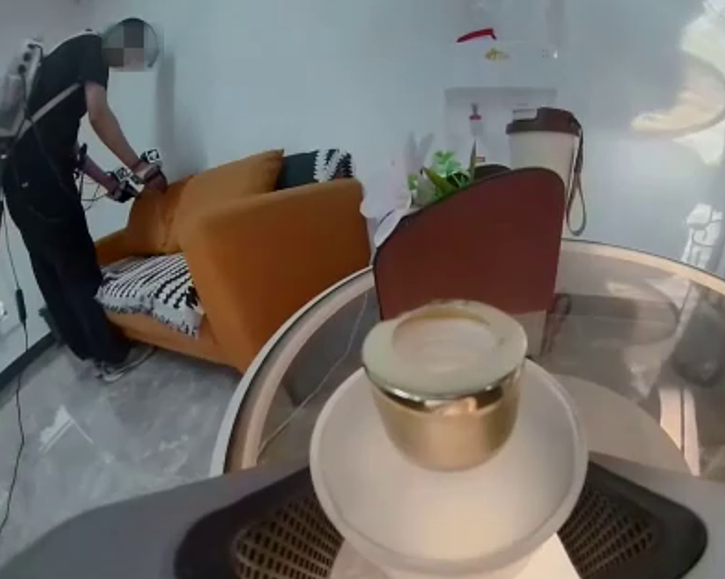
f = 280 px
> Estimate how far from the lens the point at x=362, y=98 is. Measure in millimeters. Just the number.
915
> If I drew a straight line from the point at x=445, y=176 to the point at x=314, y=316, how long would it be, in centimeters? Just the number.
18.8
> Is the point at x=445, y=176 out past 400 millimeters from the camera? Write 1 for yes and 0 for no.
0
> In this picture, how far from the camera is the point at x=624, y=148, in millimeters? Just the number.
578
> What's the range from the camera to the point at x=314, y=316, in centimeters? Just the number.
29.6
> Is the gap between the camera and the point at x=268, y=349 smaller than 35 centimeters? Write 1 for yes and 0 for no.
1
